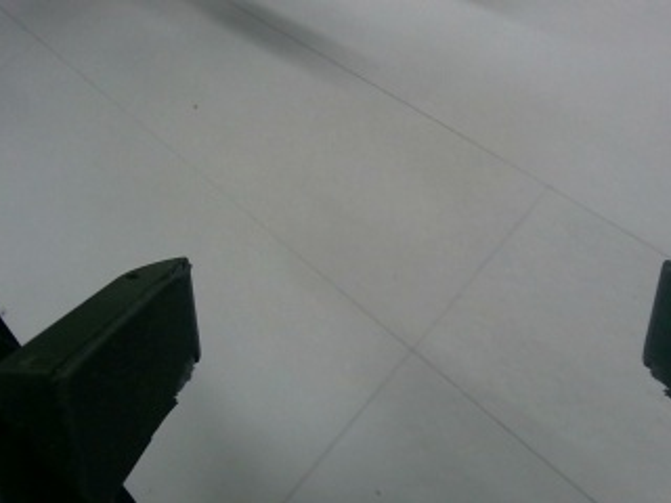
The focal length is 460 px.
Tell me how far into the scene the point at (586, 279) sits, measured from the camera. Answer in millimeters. 172 mm
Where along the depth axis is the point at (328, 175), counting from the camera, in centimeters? 21.7 cm
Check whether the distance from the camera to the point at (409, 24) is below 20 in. yes
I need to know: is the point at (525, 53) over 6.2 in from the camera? yes
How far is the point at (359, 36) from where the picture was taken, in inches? 9.9 in
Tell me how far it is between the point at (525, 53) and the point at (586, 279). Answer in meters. 0.124 m
